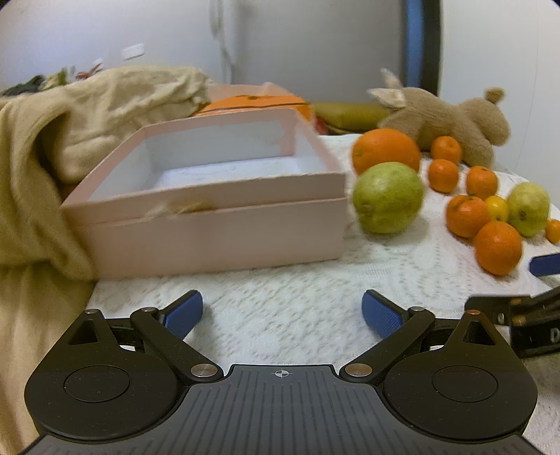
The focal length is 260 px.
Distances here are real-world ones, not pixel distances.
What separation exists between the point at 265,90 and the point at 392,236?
0.851ft

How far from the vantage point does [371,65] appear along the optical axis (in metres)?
1.514

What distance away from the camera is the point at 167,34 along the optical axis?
126.2 cm

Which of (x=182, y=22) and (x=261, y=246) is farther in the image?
(x=182, y=22)

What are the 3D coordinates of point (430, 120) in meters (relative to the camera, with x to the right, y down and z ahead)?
(0.217, -0.159, 0.310)

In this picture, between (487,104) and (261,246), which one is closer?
(261,246)

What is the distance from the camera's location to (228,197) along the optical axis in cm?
15.0

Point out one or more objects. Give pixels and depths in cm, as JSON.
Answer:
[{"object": "beige cloth", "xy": [104, 104], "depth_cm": 23.7}]

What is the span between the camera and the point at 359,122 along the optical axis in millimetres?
1294

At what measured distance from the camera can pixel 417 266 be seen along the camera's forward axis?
17.0cm

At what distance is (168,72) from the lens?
460 mm

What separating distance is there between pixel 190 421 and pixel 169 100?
0.487m

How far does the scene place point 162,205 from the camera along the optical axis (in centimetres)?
14.3

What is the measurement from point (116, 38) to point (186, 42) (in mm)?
567

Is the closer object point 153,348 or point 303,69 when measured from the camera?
point 153,348

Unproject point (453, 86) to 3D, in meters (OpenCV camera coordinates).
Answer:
(0.606, -0.505, 0.666)

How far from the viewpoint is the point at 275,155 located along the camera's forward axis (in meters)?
0.330

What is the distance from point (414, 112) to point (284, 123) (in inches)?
7.54
